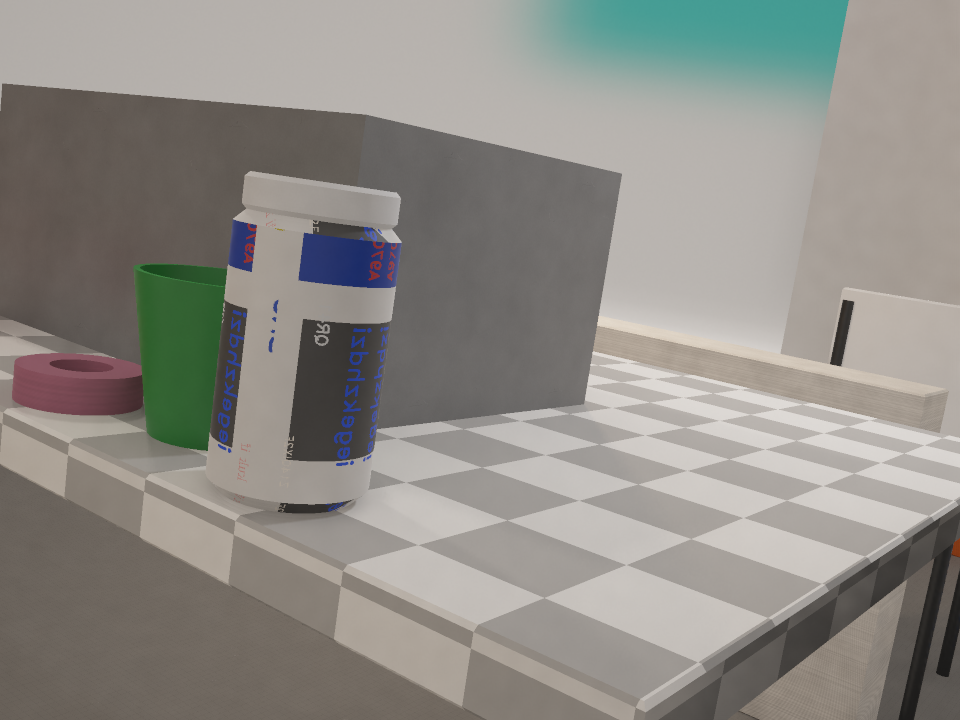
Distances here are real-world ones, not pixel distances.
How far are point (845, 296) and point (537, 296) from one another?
1.975m

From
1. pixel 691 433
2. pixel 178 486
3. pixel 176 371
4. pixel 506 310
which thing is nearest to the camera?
pixel 178 486

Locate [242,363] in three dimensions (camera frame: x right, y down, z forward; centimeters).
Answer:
(-9.4, 0.1, 39.6)

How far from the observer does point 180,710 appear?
5.626 feet

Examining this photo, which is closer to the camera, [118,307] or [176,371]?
[176,371]

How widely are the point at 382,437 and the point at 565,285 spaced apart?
0.201 m

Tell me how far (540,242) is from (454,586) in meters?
0.345

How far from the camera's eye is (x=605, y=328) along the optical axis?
2.165 meters

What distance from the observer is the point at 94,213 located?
67.2cm

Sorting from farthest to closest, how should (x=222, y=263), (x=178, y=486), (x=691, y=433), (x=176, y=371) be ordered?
1. (x=691, y=433)
2. (x=222, y=263)
3. (x=176, y=371)
4. (x=178, y=486)

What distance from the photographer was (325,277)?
1.270ft

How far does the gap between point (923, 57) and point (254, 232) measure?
191.07 inches

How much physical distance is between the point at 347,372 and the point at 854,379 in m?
1.635

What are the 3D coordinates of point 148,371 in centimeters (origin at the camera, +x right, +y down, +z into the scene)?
(-15.8, 0.5, 47.8)

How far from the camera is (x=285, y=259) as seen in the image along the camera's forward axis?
385mm

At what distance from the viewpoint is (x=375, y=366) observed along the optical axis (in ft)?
1.352

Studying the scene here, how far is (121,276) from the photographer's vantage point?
2.149 feet

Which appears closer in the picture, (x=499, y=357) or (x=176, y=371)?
(x=176, y=371)

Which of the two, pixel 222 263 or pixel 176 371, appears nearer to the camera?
pixel 176 371

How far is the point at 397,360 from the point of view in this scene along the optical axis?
1.882 ft

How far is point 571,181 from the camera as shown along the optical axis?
67.2 cm

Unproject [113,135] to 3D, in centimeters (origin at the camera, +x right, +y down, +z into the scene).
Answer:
(-23.9, -14.6, 65.6)

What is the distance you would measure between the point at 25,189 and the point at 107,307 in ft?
0.442
